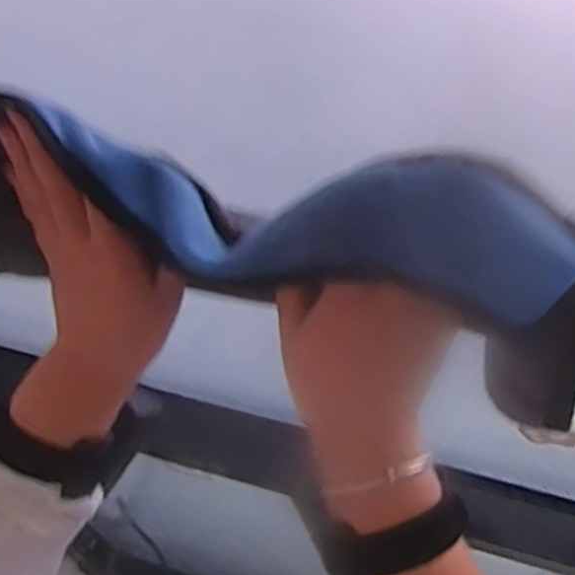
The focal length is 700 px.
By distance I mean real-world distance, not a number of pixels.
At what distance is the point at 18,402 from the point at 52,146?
0.516ft

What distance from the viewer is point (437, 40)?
812 millimetres

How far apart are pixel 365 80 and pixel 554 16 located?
8.78 inches

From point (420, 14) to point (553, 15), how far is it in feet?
0.48

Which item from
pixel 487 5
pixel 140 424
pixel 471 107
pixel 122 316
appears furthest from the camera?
pixel 471 107

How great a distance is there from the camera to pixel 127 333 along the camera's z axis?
38.5 centimetres

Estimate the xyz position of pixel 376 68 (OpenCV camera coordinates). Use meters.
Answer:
(0.107, -0.263, 0.830)

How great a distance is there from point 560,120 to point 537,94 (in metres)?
0.04

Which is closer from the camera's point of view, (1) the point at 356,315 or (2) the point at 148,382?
(1) the point at 356,315

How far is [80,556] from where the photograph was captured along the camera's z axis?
128.6 centimetres

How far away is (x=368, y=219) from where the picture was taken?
0.950 ft

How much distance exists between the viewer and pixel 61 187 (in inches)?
13.71

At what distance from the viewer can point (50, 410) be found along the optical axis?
0.39 metres

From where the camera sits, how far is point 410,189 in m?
0.28

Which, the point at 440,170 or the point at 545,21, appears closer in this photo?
the point at 440,170

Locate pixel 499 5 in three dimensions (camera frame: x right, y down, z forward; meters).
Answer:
(0.237, -0.316, 0.768)

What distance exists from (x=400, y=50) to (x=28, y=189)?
22.82 inches

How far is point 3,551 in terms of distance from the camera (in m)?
0.37

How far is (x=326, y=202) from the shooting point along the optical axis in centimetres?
29.7

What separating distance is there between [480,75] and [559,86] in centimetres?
9.1

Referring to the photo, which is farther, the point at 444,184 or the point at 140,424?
the point at 140,424

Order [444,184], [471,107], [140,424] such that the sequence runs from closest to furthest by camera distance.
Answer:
[444,184] < [140,424] < [471,107]

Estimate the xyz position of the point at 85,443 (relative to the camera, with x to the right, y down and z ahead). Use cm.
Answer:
(-11.2, 8.6, 39.3)
